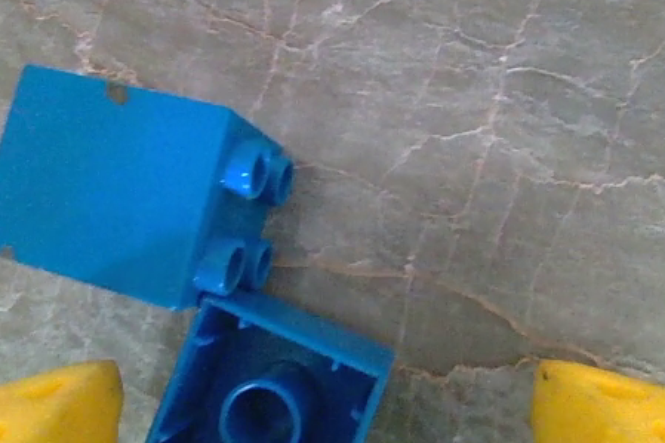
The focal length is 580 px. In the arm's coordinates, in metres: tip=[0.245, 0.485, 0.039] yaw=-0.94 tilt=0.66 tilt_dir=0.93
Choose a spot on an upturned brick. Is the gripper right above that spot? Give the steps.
Upturned brick: at (267, 421)
Going straight down, the gripper lands at: (338, 379)
Error right in the picture: about -0.012 m
Error up in the picture: about -0.008 m
Picture right, in the arm's axes = (cos(yaw), sin(yaw)) = (cos(-0.94), sin(-0.94)) = (0.590, -0.808)
Picture up, in the arm's axes = (-sin(yaw), cos(yaw)) = (0.808, 0.590)
Move = error right * picture right + error up * picture up = -0.012 * (0.590, -0.808) + (-0.008) * (0.808, 0.590) = (-0.014, 0.005) m
Goal = tip + move = (0.245, 0.485) + (-0.014, 0.005) = (0.231, 0.490) m
Length of the move = sqrt((-0.014)^2 + 0.005^2) = 0.015 m
Lined up (within 0.02 m)? 0.015 < 0.02, so yes
